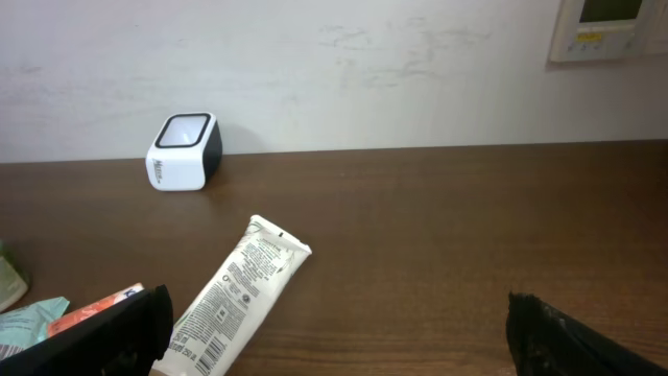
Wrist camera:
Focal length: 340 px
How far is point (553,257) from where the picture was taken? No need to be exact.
~14 inches.

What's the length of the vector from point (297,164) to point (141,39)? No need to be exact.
~13 inches.

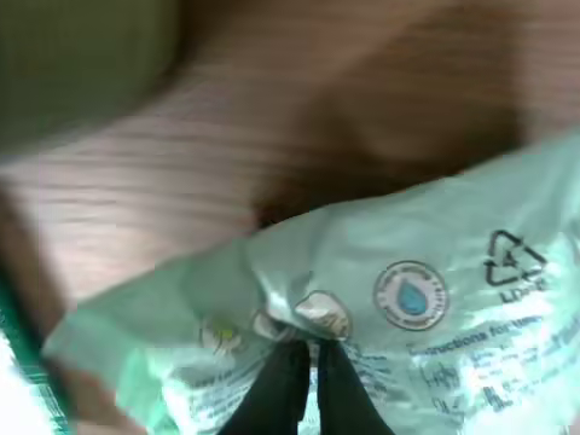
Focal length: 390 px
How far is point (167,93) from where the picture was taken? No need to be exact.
~4 inches.

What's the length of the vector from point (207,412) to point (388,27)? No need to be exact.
~4 inches.

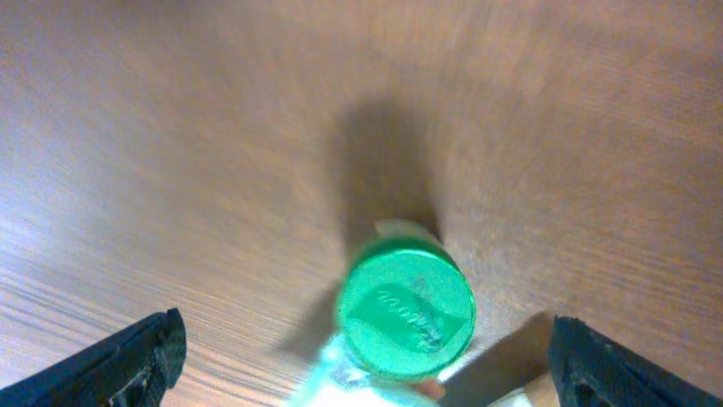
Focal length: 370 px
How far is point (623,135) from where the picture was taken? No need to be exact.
~9 inches.

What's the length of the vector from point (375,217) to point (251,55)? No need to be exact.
~5 inches.

